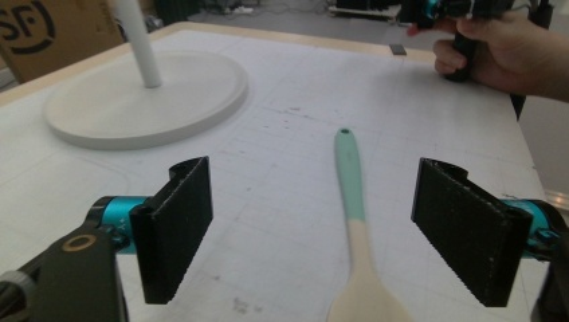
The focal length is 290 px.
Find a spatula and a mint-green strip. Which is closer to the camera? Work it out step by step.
Spatula: pixel (364, 303), depth ~ 15.0 cm
Mint-green strip: pixel (348, 167), depth ~ 22.2 cm
Compare the depths: 15.0 < 22.2
Closer: spatula
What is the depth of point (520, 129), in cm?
27.1
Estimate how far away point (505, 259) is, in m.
0.066
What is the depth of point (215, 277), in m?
0.162
